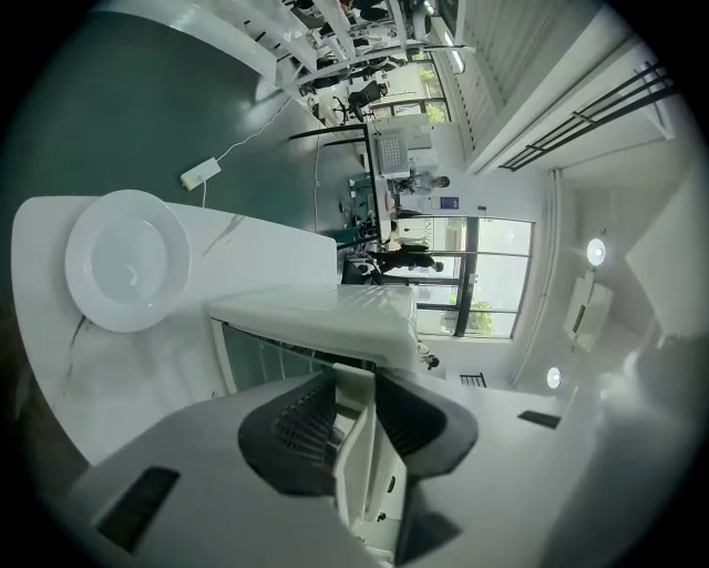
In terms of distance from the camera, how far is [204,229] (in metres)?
0.188

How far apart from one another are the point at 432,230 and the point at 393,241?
1073mm

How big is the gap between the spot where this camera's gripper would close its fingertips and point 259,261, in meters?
0.276

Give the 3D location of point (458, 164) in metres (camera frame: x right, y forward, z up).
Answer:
(2.623, 3.226, 3.017)

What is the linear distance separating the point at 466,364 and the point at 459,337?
992 millimetres

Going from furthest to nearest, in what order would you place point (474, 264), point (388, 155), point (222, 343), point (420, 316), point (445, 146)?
point (420, 316) → point (474, 264) → point (445, 146) → point (388, 155) → point (222, 343)

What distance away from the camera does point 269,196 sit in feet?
3.746

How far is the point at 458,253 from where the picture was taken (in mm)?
4101

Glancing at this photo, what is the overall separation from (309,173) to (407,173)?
101.1cm

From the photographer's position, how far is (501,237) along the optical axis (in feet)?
11.689

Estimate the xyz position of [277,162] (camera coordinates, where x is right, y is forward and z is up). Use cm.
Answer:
(-63.3, 116.3, 104.6)

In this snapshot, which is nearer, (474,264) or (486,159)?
(486,159)

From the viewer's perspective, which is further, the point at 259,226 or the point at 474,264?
the point at 474,264

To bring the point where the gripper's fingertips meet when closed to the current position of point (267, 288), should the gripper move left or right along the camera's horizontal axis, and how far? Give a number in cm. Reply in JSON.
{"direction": "left", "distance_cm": 16.8}

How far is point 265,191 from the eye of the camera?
3.598 feet

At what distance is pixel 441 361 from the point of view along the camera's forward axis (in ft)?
15.812

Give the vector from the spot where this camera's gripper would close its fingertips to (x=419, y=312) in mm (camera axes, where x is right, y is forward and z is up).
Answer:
(2087, 4912, -770)

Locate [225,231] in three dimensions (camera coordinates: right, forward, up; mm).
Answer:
(-200, 221, 86)

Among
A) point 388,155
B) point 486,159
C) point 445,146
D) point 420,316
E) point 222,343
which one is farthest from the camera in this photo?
point 420,316

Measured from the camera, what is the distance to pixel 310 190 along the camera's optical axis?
163.0cm

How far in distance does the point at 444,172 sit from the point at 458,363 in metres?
5.588

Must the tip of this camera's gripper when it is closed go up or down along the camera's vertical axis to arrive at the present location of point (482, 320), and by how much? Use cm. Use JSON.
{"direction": "down", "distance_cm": 99.1}

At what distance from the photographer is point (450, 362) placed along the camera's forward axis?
4.723 metres

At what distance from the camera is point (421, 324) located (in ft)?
16.755

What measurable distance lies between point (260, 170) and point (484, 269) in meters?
5.278

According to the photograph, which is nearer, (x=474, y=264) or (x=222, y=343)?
(x=222, y=343)

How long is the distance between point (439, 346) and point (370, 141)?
5.386 metres
